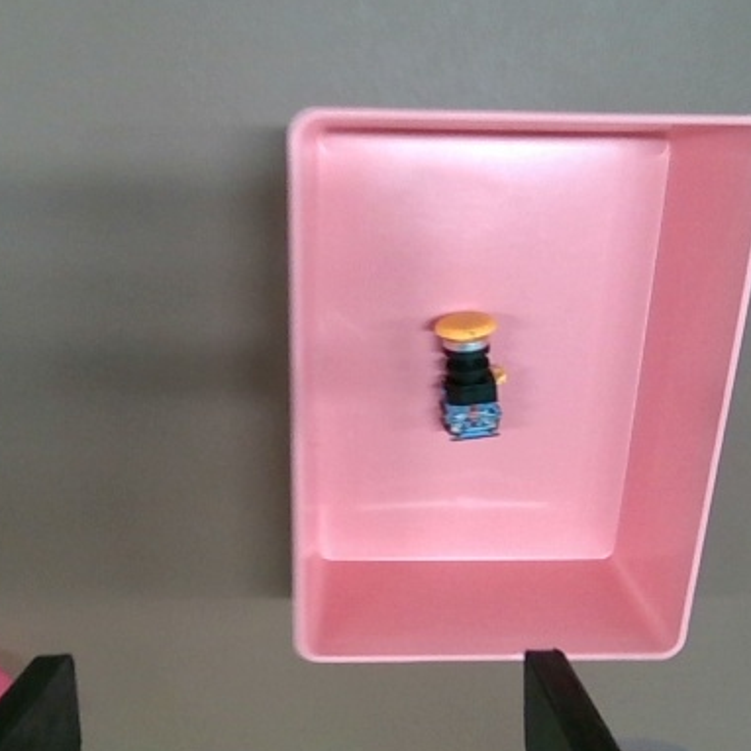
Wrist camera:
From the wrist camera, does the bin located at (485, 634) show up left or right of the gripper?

right

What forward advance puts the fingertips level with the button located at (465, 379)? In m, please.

0.331

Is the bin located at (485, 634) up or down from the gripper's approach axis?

down

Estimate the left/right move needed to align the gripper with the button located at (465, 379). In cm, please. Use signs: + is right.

+8.7

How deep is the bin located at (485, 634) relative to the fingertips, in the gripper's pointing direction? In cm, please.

30.8

